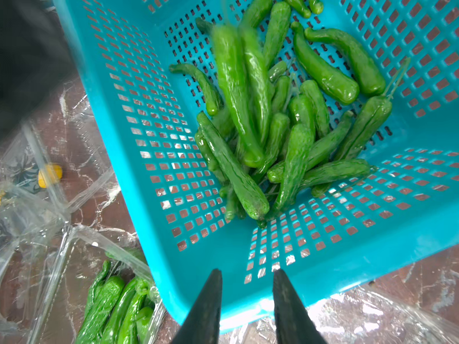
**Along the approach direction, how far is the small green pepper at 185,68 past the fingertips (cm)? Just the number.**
20.8

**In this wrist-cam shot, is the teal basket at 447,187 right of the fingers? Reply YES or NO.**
YES

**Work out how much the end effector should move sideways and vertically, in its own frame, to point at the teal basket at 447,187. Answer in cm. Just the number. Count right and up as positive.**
11.2, 3.1

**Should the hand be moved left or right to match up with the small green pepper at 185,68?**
left

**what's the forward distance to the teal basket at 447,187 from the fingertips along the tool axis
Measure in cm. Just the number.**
3.1

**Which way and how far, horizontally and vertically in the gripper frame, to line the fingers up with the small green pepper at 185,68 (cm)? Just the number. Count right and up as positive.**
-8.0, 8.5

